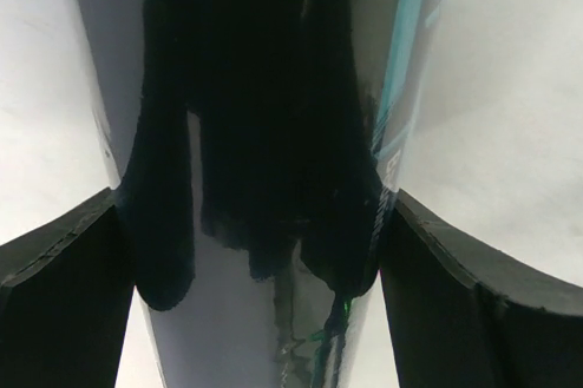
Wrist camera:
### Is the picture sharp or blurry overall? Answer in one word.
Blurry

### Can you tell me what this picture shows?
It is a close-up of a shiny grey and dark object with a teal stripe along one edge, between two black gripper jaws, over a pale surface.

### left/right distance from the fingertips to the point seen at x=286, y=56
For the point seen at x=286, y=56: 0.7cm to the right.

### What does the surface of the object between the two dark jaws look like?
Shiny, with dark reflections

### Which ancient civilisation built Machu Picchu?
The Inca

